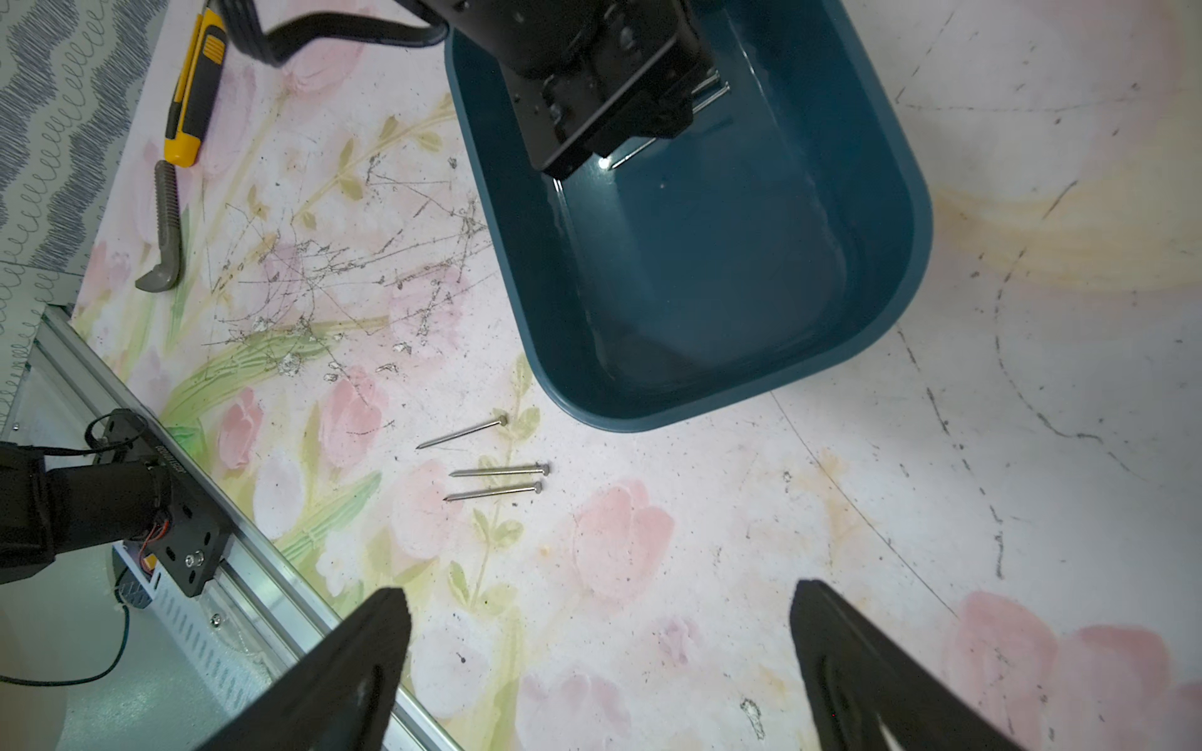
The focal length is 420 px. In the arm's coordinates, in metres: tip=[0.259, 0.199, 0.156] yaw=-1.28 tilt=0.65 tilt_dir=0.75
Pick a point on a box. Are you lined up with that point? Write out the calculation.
Box: pixel (715, 273)
Where the gripper would land, going straight down: (681, 496)
Error right in the picture ≈ 0.021 m
Error up in the picture ≈ 0.114 m
Picture right, in the arm's axes = (cos(yaw), sin(yaw)) = (cos(-1.28), sin(-1.28)) = (0.287, -0.958)
Picture up, in the arm's axes = (-sin(yaw), cos(yaw)) = (0.958, 0.287)
Move = error right × picture right + error up × picture up = 0.021 × (0.287, -0.958) + 0.114 × (0.958, 0.287) = (0.115, 0.013) m
Target = tip + move = (0.259, 0.199) + (0.115, 0.013) = (0.374, 0.212) m
Length of the move = √(0.115² + 0.013²) = 0.116 m
Lined up (within 0.02 m)? 0.116 ≥ 0.02, so no
